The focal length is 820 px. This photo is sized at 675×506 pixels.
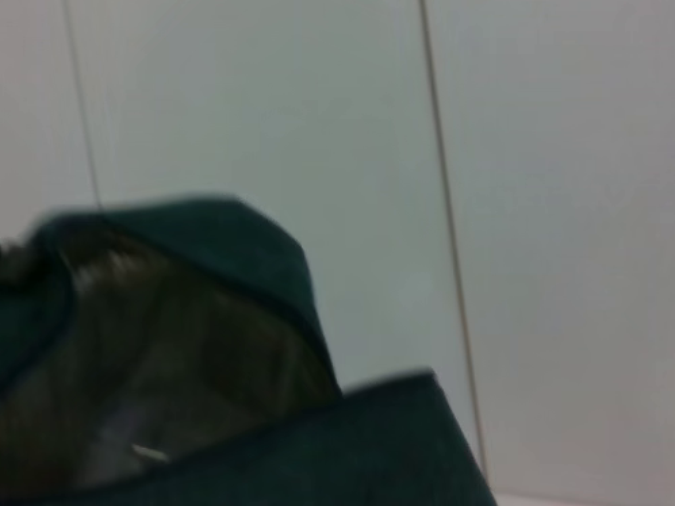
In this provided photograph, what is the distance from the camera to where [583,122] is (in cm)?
42.9

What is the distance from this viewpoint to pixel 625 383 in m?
0.436

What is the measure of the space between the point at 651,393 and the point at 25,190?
556 mm

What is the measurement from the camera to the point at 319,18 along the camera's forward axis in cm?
51.5

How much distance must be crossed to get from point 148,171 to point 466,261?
0.276m

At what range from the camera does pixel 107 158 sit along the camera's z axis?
658mm

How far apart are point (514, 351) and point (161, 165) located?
0.995 ft

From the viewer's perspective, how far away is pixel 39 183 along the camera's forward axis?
72.1cm

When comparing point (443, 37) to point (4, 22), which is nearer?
point (443, 37)

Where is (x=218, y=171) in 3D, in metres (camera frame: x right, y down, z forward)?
(-0.086, -0.059, 0.584)

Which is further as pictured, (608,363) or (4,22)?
(4,22)

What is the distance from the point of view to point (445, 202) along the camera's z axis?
0.482 m

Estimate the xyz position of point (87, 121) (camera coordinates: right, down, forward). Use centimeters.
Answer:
(-20.7, -10.9, 67.0)

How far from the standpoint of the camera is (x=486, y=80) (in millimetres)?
456

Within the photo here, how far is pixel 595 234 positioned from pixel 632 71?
0.084 m

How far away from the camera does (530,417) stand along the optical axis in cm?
47.0

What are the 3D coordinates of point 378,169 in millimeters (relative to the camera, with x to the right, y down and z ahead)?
(25, -51, 505)

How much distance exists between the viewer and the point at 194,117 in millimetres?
592

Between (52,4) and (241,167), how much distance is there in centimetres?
25.2

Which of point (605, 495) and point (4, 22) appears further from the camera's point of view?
point (4, 22)

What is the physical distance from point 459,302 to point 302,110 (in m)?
0.162
